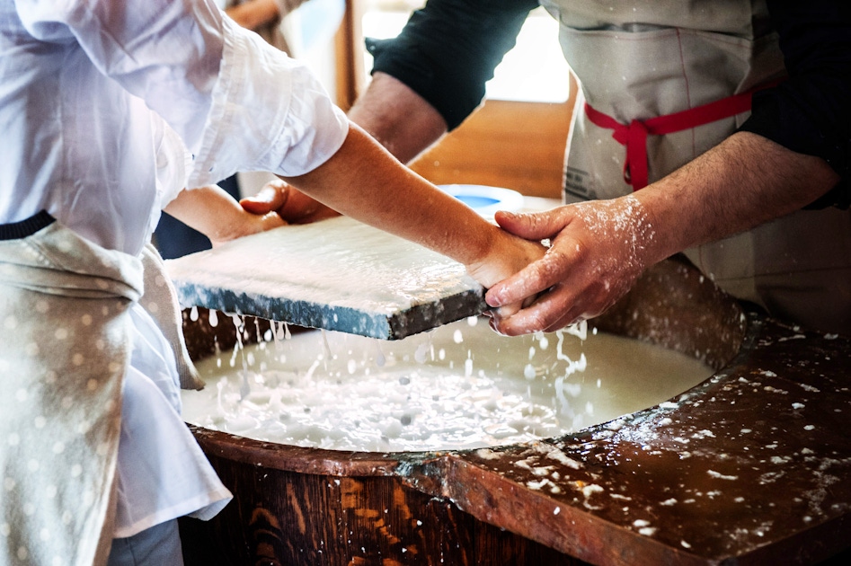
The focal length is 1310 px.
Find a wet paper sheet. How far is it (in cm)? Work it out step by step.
Position in the image: (330, 279)
Opposite edges: (168, 269), (483, 290)
Apparent size = √((483 − 168)² + (290 − 269)²) = 316 px
Real size ≈ 33.0 cm
Depth = focal length × real size / apparent size = 1310 × 33.0 / 316 = 136.8 cm
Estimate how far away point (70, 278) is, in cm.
110.1
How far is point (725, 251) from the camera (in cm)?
162.1
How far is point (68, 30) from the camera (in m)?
1.060
